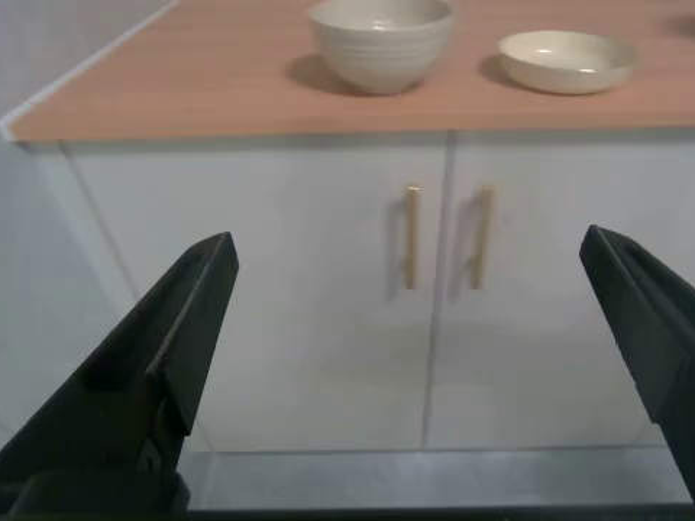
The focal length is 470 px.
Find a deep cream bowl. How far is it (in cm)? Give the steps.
Position in the image: (381, 39)
Endpoints: (317, 47), (443, 47)
Apparent size = 443 - 317 = 126 px
Physical size ≈ 11.5 cm
Depth = focal length · physical size / apparent size = 470 · 11.5 / 126 = 42.9 cm
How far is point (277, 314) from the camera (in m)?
0.608
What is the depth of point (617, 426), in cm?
82.4
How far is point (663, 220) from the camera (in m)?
0.513
